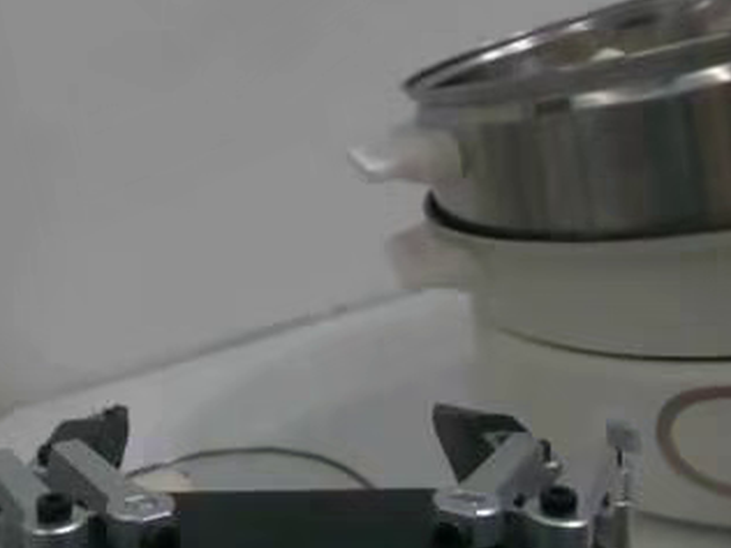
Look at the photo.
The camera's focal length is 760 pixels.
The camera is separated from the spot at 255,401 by 0.611m.
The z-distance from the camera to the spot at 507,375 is 0.412m.
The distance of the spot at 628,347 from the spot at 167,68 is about 0.476m.
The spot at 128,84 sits 0.657m from the camera.
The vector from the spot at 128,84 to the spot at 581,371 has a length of 0.476m.
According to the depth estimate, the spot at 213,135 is 0.683m from the camera.
